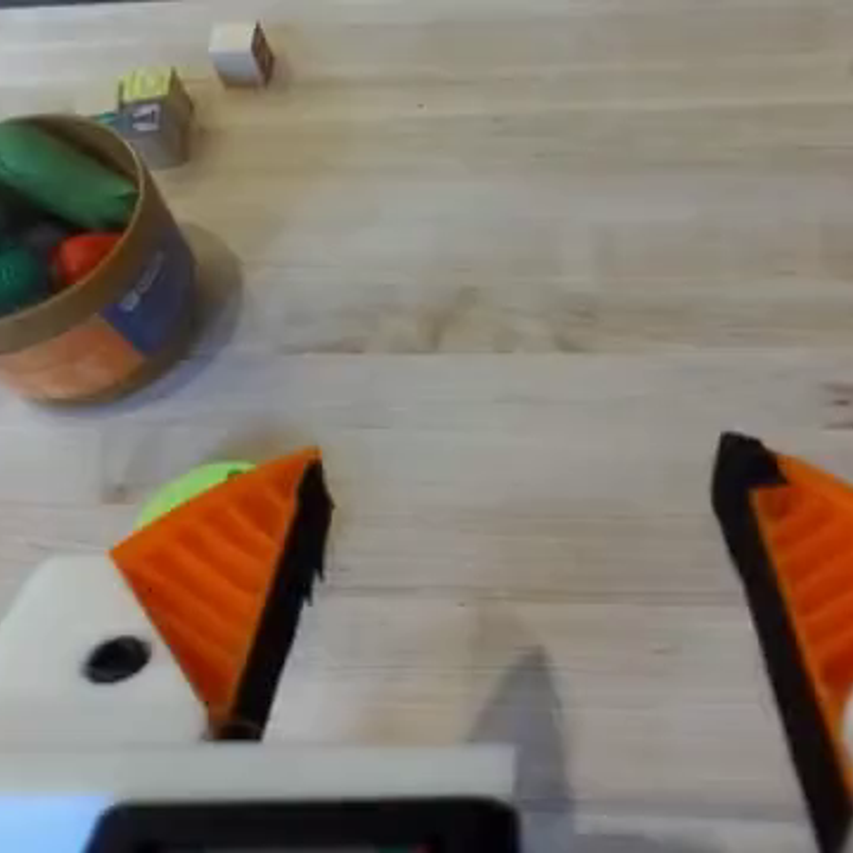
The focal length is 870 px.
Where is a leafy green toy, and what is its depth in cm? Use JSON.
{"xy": [27, 157], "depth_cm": 45.3}
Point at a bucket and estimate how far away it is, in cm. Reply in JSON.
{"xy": [74, 351], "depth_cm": 43.3}
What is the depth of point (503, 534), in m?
0.439
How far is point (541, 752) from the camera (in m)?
0.390
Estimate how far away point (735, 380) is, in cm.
47.0
